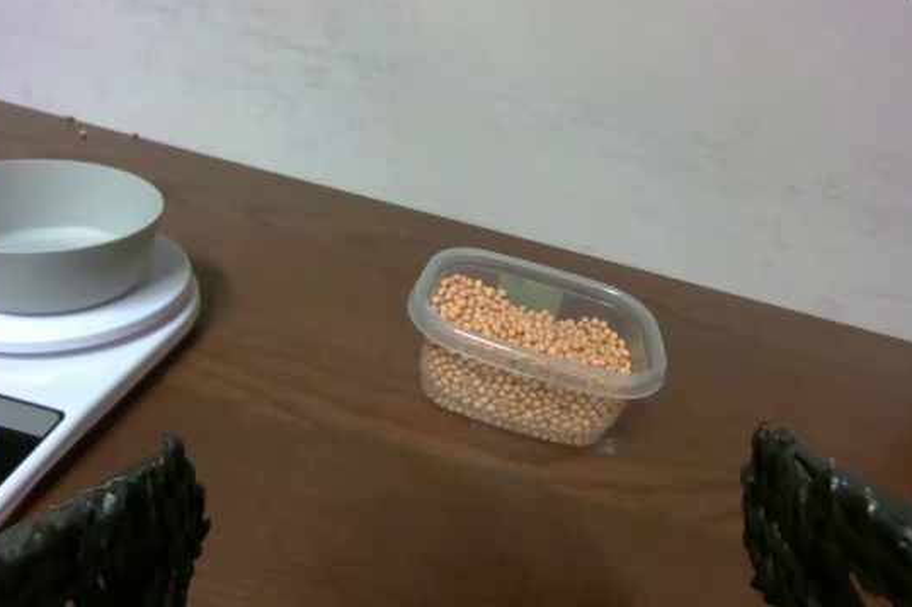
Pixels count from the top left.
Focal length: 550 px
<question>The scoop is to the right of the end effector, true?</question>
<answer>nope</answer>
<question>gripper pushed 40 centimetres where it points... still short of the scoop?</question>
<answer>nope</answer>
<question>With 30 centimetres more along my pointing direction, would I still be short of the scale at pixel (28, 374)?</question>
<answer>nope</answer>
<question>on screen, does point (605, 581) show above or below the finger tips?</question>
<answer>below</answer>
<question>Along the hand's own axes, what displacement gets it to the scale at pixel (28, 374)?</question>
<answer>left: 21.9 centimetres, down: 7.8 centimetres and forward: 16.0 centimetres</answer>
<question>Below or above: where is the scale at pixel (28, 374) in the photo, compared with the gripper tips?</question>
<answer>above</answer>
